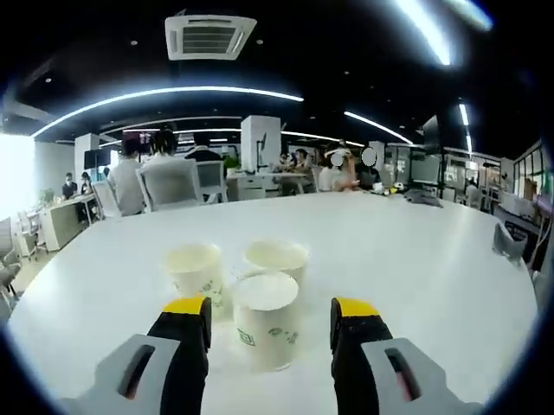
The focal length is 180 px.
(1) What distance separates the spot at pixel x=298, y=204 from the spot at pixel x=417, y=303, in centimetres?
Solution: 65.7 cm
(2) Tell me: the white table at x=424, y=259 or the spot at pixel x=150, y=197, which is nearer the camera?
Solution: The white table at x=424, y=259
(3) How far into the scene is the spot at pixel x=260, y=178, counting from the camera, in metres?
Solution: 2.627 m
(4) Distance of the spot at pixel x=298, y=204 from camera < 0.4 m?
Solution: No
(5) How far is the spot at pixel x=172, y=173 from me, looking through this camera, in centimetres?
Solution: 109.8 cm
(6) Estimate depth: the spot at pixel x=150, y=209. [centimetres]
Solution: 110.9 cm
